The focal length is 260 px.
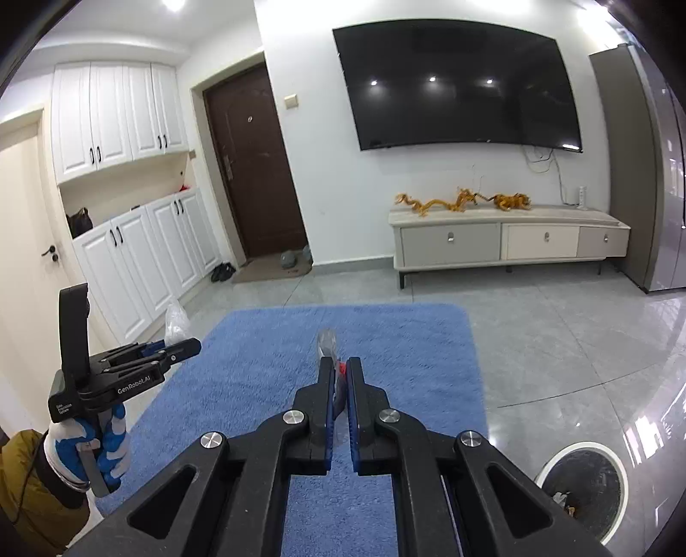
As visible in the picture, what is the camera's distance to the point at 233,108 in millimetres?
1898

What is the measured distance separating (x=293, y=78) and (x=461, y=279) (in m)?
1.691

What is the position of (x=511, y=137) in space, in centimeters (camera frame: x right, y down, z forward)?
(104.4, -97.7, 111.1)

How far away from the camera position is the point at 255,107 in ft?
6.152

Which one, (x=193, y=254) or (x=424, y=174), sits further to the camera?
(x=193, y=254)

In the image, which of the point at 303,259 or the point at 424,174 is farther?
the point at 303,259

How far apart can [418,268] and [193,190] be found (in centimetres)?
210.3

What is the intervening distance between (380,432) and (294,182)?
70.44 inches

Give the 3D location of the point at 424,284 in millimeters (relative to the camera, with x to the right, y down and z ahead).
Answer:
(520, -85, 1544)

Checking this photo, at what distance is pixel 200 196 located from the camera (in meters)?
2.159

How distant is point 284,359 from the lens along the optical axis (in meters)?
0.469

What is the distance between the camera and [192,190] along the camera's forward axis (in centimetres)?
204.6

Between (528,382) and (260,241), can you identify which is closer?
(528,382)

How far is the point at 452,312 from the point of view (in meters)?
0.485

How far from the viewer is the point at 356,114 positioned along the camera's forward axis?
125.2 cm

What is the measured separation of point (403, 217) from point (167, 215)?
1.839 metres

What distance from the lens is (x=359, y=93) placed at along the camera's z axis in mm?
1177
